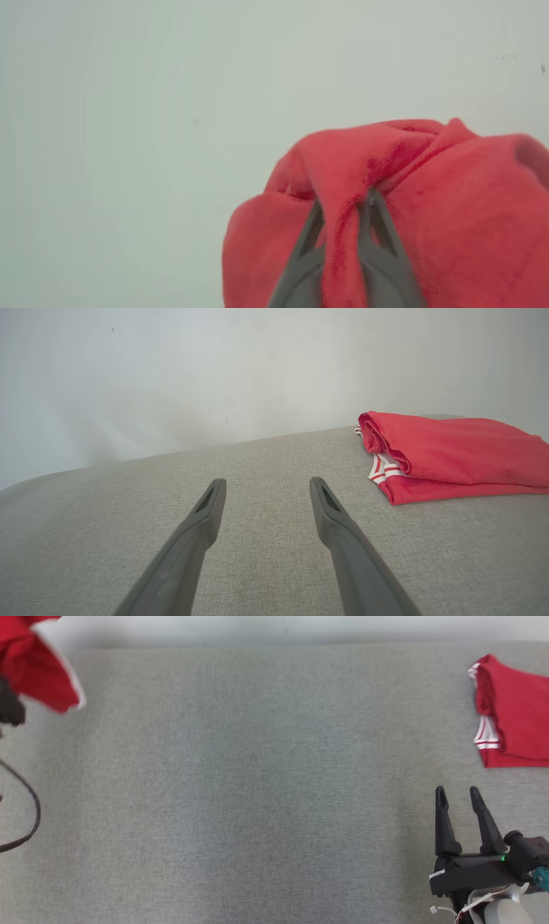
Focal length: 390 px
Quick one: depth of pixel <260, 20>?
~395 millimeters
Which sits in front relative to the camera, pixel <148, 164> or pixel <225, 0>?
Pixel <225, 0>
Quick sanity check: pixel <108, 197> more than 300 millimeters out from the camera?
Yes
